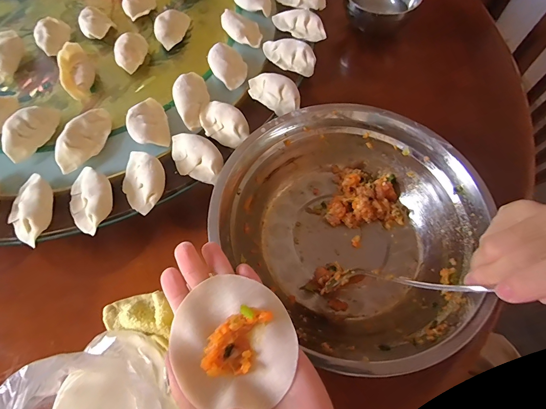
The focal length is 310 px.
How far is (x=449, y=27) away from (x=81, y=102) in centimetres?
54.7

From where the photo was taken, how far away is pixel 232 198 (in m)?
0.292

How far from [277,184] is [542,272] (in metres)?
0.238

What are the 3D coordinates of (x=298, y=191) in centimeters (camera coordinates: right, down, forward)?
(2.9, -1.5, 35.7)

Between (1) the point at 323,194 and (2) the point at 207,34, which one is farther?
(2) the point at 207,34

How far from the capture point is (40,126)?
1.090 feet

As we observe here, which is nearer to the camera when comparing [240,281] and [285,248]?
[240,281]

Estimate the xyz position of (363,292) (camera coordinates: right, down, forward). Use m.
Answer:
(0.091, 0.088, 0.308)

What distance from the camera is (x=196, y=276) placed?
0.665 feet

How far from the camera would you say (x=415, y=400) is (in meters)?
0.321

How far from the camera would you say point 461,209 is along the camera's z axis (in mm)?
292

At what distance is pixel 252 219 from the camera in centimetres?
32.0

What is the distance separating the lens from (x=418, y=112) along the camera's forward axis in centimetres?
45.9

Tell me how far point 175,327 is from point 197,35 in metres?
0.382

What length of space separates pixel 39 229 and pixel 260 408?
0.250 m

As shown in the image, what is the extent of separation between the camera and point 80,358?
0.178 metres

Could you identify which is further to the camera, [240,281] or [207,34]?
[207,34]

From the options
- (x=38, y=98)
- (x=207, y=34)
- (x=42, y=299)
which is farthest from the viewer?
(x=207, y=34)

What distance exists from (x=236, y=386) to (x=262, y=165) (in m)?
0.207

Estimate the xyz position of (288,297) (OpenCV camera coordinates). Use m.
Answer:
(0.015, 0.091, 0.300)

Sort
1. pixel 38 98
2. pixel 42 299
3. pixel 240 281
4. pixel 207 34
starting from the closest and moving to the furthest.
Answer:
1. pixel 240 281
2. pixel 42 299
3. pixel 38 98
4. pixel 207 34

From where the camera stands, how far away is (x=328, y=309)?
11.69 inches

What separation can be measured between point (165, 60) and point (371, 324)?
38.8 centimetres
